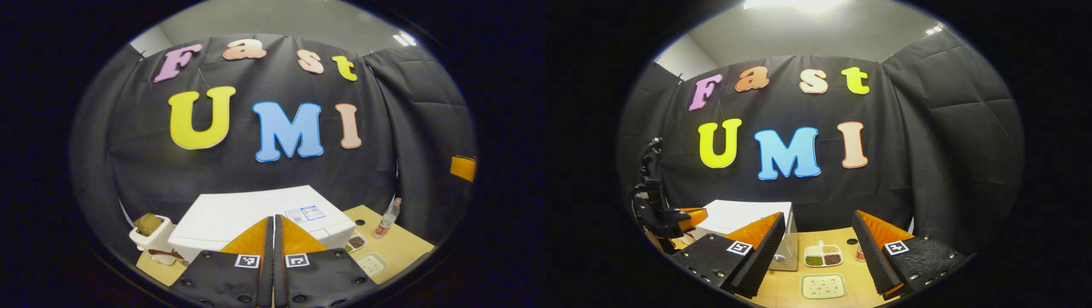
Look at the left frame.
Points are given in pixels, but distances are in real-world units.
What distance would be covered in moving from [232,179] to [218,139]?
21.6 cm

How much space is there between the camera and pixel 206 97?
0.540 metres

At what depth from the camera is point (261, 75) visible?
0.585m

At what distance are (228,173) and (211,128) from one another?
9.54 inches

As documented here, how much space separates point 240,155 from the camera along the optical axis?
1.961ft

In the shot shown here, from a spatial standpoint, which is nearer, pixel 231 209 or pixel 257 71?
pixel 231 209

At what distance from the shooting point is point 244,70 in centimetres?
56.5

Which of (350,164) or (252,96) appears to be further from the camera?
(350,164)

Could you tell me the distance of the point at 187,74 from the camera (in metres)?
0.489

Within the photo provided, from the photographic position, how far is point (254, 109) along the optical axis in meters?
0.594

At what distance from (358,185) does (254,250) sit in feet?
2.932

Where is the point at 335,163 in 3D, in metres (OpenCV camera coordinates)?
(0.352, 0.045, 0.716)

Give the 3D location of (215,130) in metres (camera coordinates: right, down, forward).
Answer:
(-0.255, -0.134, 0.553)

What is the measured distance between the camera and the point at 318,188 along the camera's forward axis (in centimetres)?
70.1

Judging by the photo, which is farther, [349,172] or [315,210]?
[349,172]

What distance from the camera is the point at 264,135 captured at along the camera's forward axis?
61.8 centimetres

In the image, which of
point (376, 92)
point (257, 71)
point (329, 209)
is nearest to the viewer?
point (329, 209)

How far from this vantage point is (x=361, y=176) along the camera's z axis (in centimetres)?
74.9

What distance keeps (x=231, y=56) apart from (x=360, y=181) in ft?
3.847

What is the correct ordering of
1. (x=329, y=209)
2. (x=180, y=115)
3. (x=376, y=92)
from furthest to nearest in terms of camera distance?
1. (x=376, y=92)
2. (x=180, y=115)
3. (x=329, y=209)

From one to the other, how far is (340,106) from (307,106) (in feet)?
0.755

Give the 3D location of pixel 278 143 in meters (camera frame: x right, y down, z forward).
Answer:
(0.029, -0.072, 0.637)

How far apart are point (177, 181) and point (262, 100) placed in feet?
1.937
